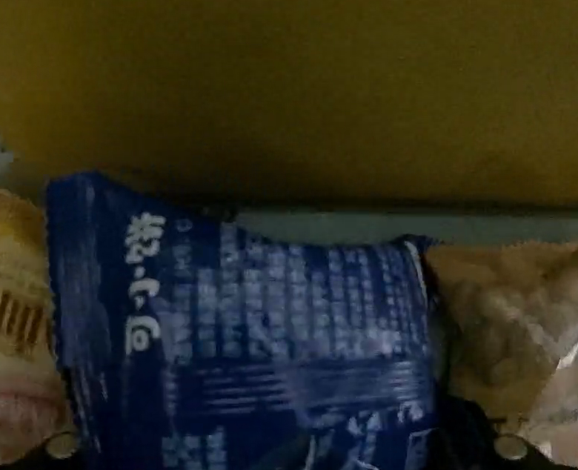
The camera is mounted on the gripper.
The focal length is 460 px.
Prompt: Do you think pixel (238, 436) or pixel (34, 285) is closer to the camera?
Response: pixel (238, 436)

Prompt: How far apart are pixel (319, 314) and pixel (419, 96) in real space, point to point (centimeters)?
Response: 4.7 cm

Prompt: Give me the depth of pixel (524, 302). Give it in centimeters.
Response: 10.8 cm

